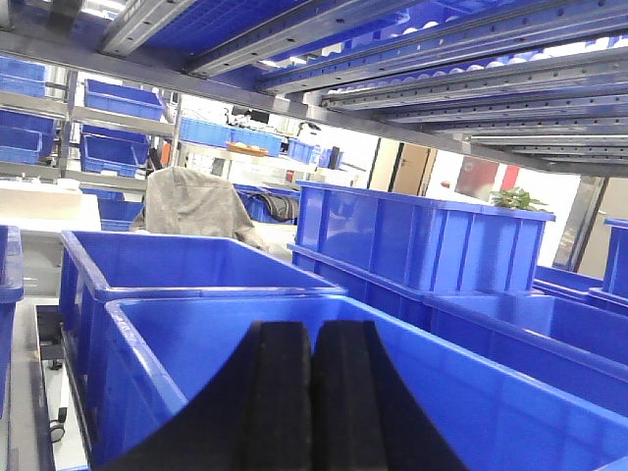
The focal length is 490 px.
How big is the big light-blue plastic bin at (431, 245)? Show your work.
Physical span ≈ 50.1 cm
Edges: (298, 227), (535, 259)
Apparent span = √((535 − 298)² + (259 − 227)²) = 239 px
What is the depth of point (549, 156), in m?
1.507
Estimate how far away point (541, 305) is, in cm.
97.2
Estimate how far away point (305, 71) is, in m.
0.848
